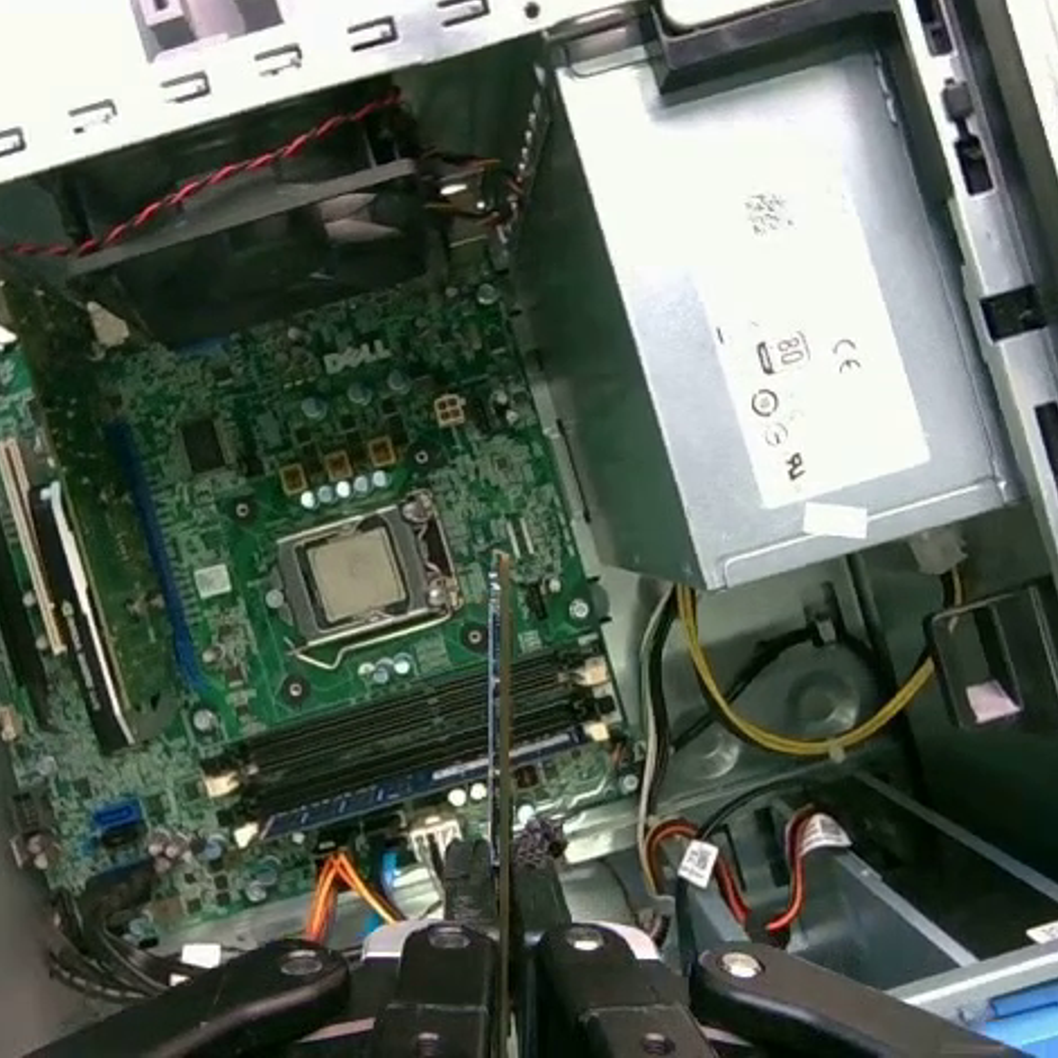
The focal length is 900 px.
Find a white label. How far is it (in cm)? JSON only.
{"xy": [788, 287], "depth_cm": 21.6}
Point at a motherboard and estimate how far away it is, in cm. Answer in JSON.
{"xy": [223, 545], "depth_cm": 35.8}
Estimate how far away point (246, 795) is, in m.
0.350
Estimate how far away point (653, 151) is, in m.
0.216
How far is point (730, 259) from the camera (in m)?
0.217
